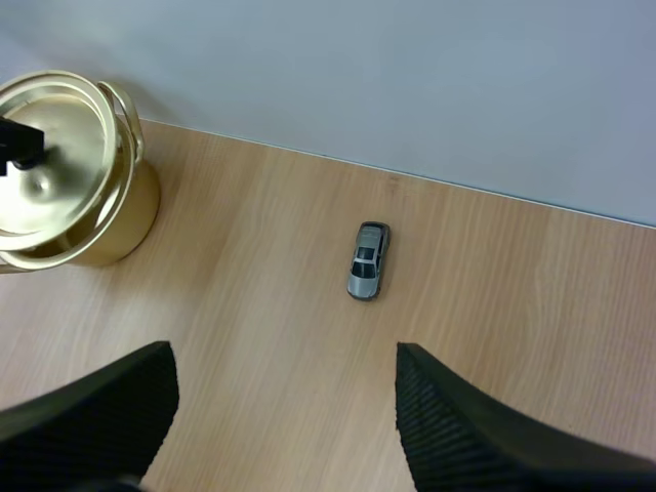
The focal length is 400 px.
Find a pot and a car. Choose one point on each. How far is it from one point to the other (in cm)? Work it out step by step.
Pot: pixel (97, 220), depth ≈ 33.5 cm
Car: pixel (367, 261), depth ≈ 32.0 cm
Offset across the image ≈ 23.0 cm
Depth offset = 33.5 - 32.0 = 1.5 cm
Straight-line distance = sqrt(offset across the image^2 + depth offset^2) = sqrt(23.0^2 + 1.5^2) = 23.0 cm
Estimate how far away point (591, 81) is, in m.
0.183
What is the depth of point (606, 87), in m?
0.183
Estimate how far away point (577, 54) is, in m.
0.172
